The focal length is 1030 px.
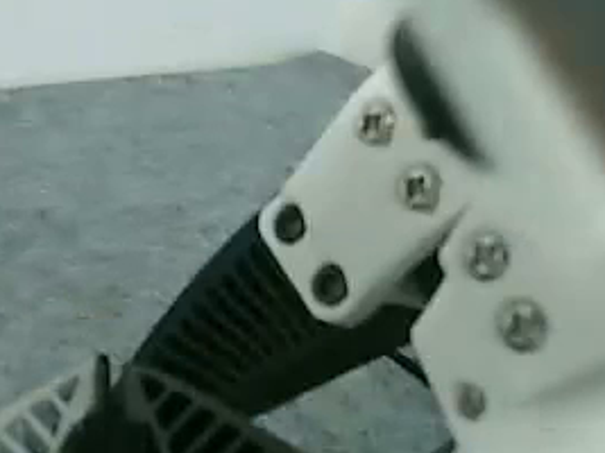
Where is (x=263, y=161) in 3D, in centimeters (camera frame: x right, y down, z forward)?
(-1.7, -2.9, 45.7)

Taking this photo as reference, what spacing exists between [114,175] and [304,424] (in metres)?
0.123

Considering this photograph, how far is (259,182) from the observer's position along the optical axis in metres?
0.445

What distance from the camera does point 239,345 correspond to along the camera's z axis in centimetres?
15.8

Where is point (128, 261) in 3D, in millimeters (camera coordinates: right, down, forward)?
(-64, 13, 371)

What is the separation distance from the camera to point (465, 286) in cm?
12.3

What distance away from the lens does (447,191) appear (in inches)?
5.11

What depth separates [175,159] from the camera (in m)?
0.426

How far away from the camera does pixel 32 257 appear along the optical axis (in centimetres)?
35.0

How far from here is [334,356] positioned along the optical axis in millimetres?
152

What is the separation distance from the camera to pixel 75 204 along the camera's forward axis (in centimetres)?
37.8

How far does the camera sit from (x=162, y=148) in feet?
1.399

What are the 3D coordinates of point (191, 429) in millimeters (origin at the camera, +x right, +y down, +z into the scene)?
(-12, 22, 111)
